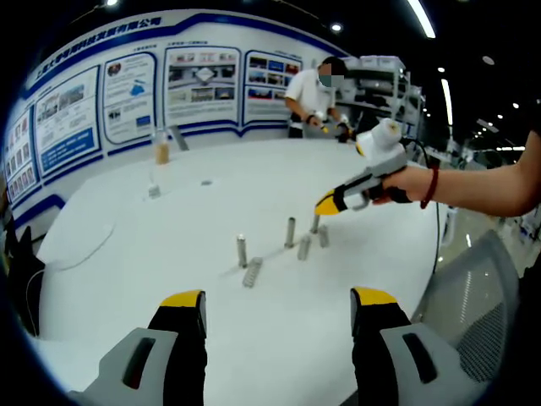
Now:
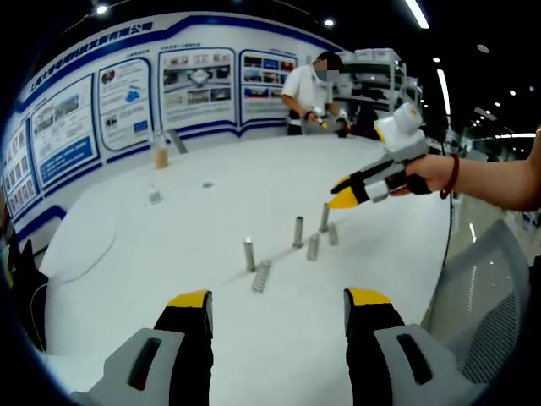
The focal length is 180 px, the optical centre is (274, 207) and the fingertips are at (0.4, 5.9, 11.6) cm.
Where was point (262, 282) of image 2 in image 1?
[252, 278]
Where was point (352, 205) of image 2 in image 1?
[334, 212]
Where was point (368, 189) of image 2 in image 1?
[346, 200]
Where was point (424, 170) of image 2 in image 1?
[403, 183]
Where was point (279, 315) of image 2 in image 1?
[268, 310]
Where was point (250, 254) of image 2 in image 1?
[243, 250]
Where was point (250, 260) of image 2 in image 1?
[242, 257]
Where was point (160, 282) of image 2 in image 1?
[155, 276]
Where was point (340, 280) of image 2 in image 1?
[329, 280]
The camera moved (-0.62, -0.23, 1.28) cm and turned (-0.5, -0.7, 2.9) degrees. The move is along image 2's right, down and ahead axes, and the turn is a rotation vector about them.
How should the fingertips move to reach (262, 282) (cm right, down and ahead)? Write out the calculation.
In image 1: (252, 278)
Lens distortion: small
Without the rotation = (252, 278) rotated by (0.5, 0.7, -2.9) degrees = (258, 277)
Parallax in y = 277 − 282 = -5 px, too small to triangulate
Depth by eye ≈ 23.9 cm
Right of the camera ≈ -1.8 cm
Down from the camera ≈ 10.7 cm
From the fingertips = (right, down, depth) − fingertips = (-1.8, 10.7, 23.9) − (0.4, 5.9, 11.6) = (-2.2, 4.8, 12.3) cm
Is that point where the fingertips would close? no
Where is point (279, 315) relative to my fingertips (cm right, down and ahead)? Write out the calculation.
In image 1: (268, 310)
Lens distortion: too large to triangulate
Depth by eye ≈ 19.5 cm
Right of the camera ≈ 0.6 cm
Down from the camera ≈ 13.4 cm
From the fingertips = (right, down, depth) − fingertips = (0.6, 13.4, 19.5) − (0.4, 5.9, 11.6) = (0.2, 7.5, 7.9) cm
Is that point where the fingertips would close? no
